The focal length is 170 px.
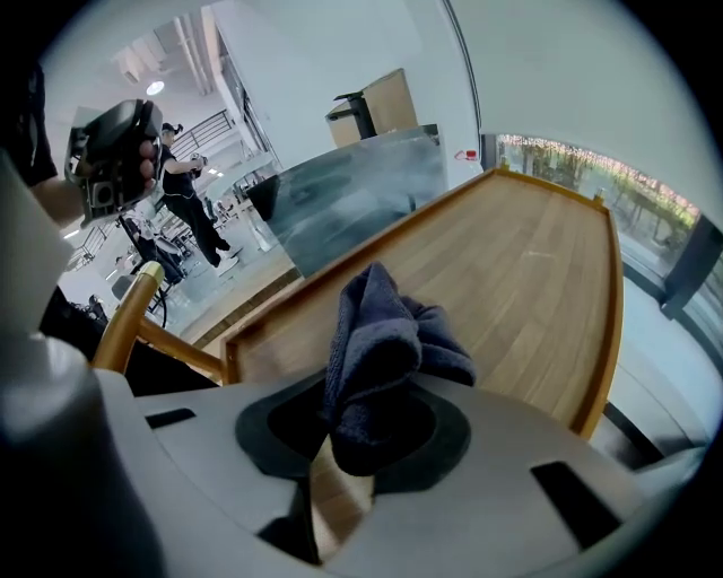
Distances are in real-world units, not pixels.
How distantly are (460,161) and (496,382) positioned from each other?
0.621 metres

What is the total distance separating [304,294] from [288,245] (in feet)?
0.528

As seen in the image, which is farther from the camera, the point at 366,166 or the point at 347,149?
the point at 366,166

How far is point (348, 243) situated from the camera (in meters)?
0.394

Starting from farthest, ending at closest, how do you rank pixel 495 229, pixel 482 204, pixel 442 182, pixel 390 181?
pixel 442 182
pixel 390 181
pixel 482 204
pixel 495 229

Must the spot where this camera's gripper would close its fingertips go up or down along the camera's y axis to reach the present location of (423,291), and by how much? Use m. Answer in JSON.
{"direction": "up", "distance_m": 0.043}

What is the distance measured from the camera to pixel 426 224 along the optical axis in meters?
0.244

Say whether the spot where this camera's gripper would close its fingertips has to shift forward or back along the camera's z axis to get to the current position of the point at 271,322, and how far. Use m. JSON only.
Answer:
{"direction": "forward", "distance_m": 0.088}

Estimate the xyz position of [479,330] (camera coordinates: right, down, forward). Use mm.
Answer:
(109, 43, 129)

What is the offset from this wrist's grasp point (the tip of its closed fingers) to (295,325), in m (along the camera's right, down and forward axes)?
(-0.064, -0.002, 0.082)

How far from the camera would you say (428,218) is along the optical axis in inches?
9.82

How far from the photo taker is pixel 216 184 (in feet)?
3.559

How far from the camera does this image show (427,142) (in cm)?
36.2

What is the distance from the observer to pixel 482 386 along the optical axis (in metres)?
0.101

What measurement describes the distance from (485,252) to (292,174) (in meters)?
0.324

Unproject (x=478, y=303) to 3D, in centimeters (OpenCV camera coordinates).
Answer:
(11.8, 2.1, 14.5)

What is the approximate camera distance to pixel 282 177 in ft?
0.844

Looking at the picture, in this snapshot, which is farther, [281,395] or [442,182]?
[442,182]

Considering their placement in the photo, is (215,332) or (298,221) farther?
(215,332)

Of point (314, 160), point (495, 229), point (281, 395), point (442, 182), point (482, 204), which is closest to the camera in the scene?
point (281, 395)

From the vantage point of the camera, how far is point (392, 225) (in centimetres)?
24.2

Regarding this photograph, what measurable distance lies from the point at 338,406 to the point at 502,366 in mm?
129

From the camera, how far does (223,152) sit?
151.18 inches

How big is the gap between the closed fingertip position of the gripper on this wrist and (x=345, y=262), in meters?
0.137

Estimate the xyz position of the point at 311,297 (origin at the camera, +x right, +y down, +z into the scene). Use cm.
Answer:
(-5.7, 1.9, 20.8)

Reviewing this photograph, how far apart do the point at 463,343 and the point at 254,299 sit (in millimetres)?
1433
